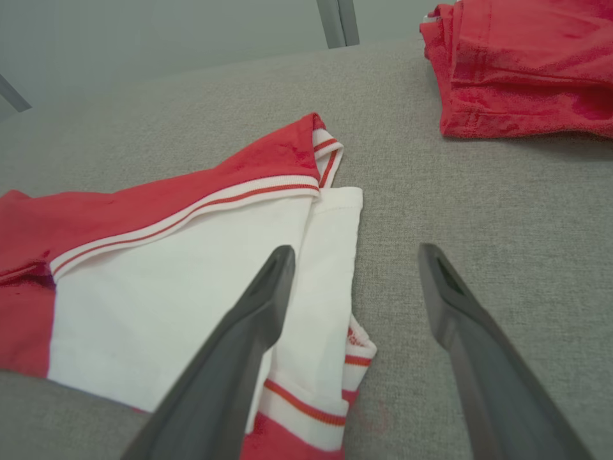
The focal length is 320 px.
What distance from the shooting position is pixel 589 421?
98mm

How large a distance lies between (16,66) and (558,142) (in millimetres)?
1236

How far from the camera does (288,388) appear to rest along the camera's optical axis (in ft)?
0.419

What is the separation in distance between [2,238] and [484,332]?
0.295 m

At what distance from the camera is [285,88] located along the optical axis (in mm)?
299

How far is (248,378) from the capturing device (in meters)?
0.073

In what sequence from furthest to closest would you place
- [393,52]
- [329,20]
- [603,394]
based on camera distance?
[329,20]
[393,52]
[603,394]

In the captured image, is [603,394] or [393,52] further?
[393,52]

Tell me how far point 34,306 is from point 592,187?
304mm

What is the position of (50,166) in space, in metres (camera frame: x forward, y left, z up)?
(0.345, 0.261, 0.065)

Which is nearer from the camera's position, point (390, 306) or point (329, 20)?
point (390, 306)

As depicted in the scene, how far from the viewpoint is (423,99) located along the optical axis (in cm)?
22.6

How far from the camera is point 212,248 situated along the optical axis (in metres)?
0.177

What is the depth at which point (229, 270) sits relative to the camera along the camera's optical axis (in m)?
0.169

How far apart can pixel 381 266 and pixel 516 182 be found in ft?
0.292

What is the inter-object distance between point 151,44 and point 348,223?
81.0cm

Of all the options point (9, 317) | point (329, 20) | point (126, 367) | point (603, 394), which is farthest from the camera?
point (329, 20)

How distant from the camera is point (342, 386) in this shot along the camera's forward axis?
0.126m

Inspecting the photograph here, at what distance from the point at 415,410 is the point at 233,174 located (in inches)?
6.27

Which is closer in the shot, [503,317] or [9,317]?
[503,317]

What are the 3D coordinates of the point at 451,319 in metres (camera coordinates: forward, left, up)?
(0.071, -0.034, -0.021)

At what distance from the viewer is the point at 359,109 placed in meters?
0.239

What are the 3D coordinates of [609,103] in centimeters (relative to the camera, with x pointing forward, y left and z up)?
(14.3, -15.8, 6.7)
